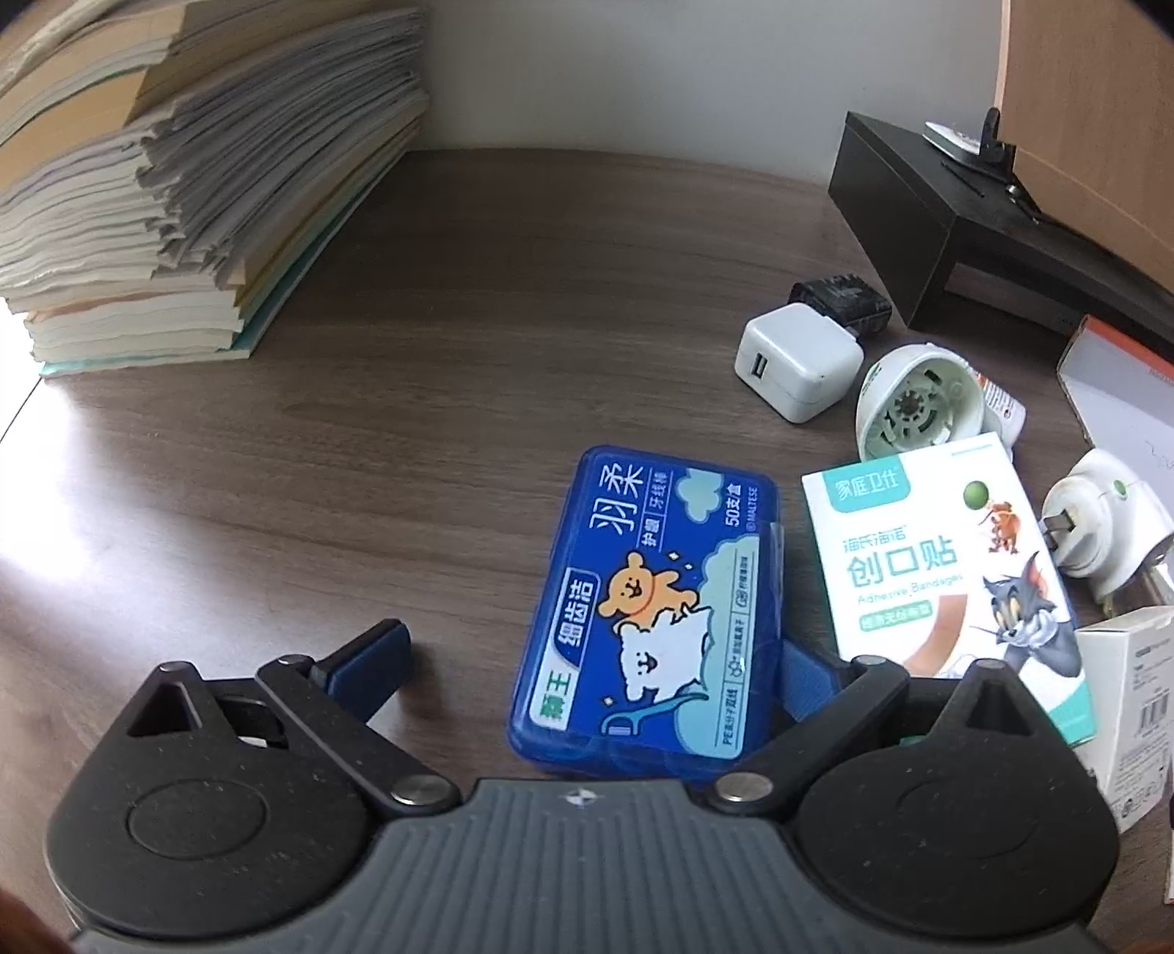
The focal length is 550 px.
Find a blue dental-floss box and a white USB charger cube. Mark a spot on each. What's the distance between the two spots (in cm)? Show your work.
Blue dental-floss box: at (650, 660), depth ≈ 11.8 cm
White USB charger cube: at (800, 362), depth ≈ 18.9 cm
Gap across the image ≈ 11.0 cm
Depth gap = 18.9 − 11.8 = 7.1 cm
Distance = √(gap across the image² + depth gap²) = √(11.0² + 7.1²) = 13.1 cm
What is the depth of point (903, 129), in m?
0.29
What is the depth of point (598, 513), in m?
0.14
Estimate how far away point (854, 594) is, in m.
0.13
